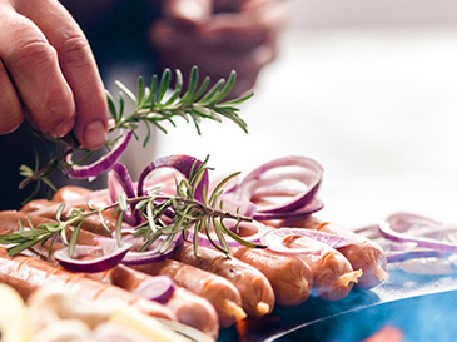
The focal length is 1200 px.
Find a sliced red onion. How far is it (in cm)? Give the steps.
Position in the image: (279, 188)
Opposite edges: (236, 197), (322, 178)
Span in pixels = sqrt((322 - 236)**2 + (197 - 178)**2) = 88 px
Physical span ~ 5.3 cm
Distance = focal length * physical span / span in pixels = 1200 * 5.3 / 88 = 72.3 cm
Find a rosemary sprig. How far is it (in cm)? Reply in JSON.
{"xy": [153, 219], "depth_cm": 62.2}
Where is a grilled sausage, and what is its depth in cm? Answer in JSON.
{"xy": [115, 277], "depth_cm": 61.0}
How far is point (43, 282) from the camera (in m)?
0.59
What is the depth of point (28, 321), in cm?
55.0
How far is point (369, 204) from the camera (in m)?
1.03
